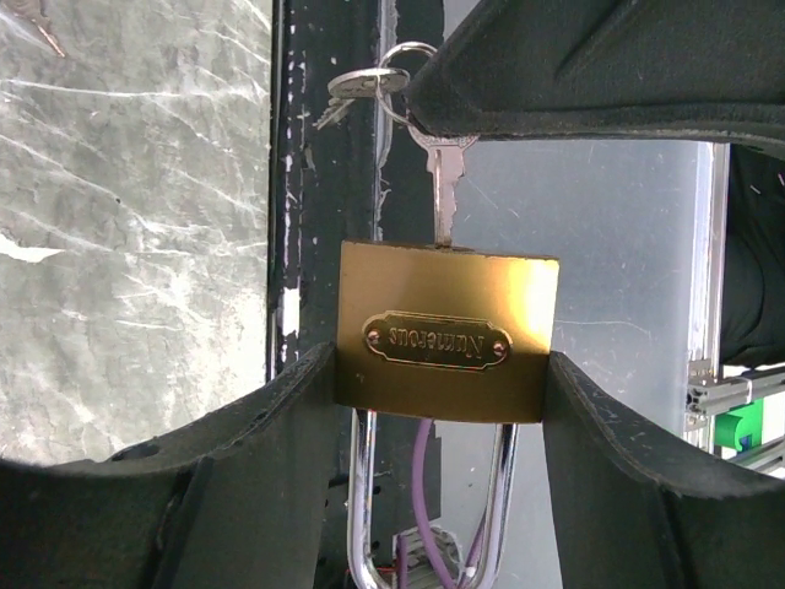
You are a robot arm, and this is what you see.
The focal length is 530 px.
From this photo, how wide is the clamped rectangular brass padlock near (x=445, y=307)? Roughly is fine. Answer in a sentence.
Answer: The real width of the clamped rectangular brass padlock near (x=445, y=307) is roughly 2 in.
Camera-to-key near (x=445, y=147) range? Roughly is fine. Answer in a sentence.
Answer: Along the camera's viewing axis, the key near (x=445, y=147) is 5 in out.
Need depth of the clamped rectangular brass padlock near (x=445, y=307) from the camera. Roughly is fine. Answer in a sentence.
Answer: The picture puts the clamped rectangular brass padlock near (x=445, y=307) at a depth of 5 in.
